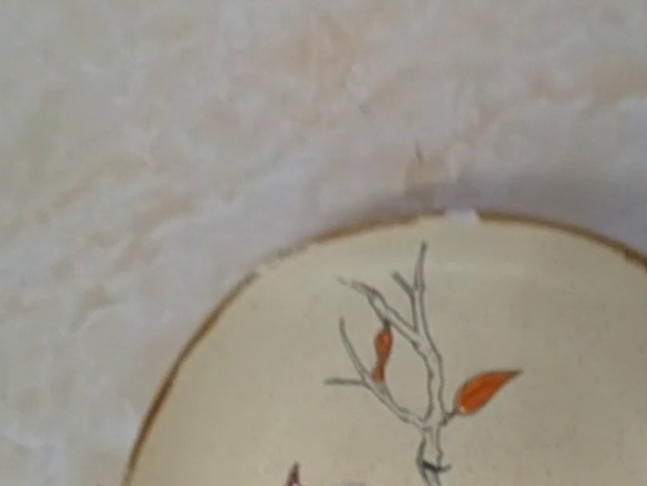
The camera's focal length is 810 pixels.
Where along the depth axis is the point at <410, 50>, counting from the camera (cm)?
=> around 30.9cm
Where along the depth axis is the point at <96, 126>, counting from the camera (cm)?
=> around 35.8cm
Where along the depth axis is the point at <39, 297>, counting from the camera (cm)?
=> around 33.2cm
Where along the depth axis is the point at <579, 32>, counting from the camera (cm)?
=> around 28.5cm
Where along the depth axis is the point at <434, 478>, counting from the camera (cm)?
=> around 23.1cm
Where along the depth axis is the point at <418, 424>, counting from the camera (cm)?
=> around 23.9cm
